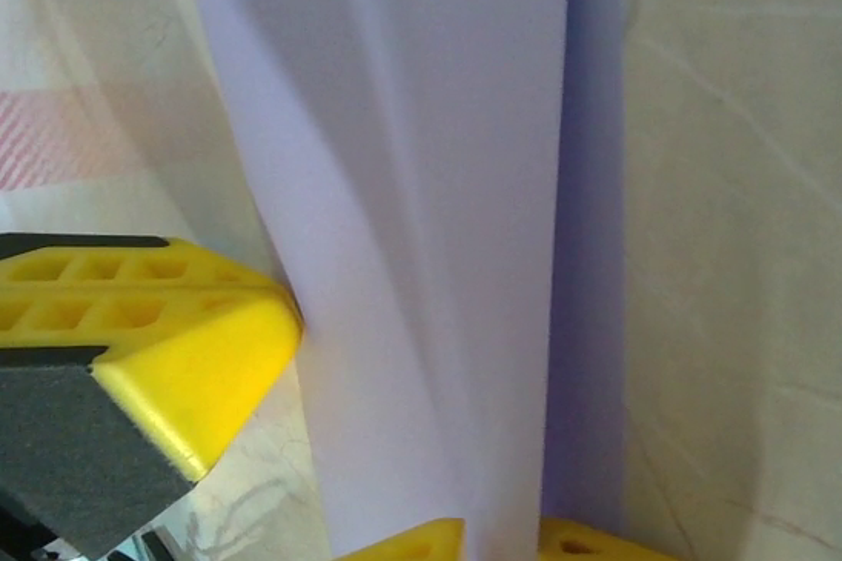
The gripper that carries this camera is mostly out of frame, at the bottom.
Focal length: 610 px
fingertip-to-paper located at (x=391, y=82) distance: 72 millimeters.
